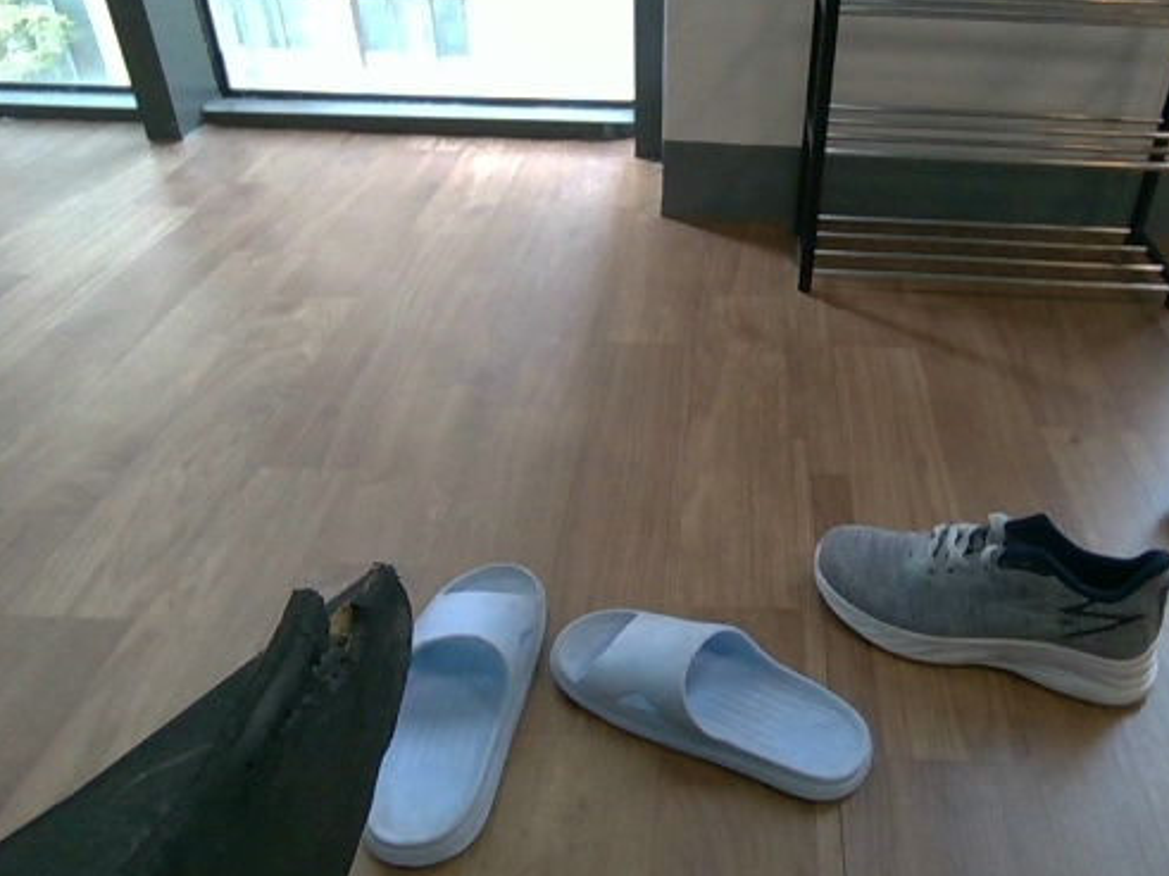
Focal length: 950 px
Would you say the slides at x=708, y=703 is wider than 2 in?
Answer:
yes
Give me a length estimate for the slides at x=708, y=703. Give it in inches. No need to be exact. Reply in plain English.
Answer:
About 9 in.
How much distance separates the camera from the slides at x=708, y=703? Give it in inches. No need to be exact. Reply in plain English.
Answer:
Estimated at 26 in.
